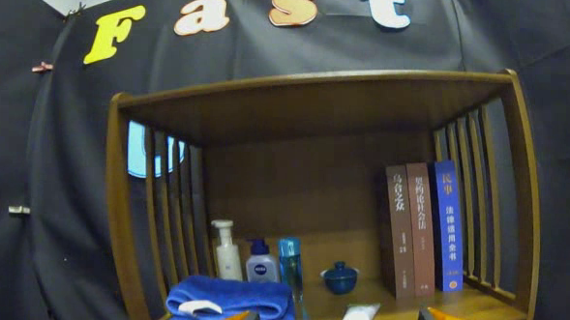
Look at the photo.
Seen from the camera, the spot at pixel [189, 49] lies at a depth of 118.2cm.
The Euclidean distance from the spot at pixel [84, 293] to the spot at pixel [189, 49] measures 117.6cm.
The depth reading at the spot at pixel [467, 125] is 48.7cm.
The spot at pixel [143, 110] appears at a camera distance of 41.8cm.
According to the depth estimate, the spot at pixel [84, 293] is 96.3cm from the camera.
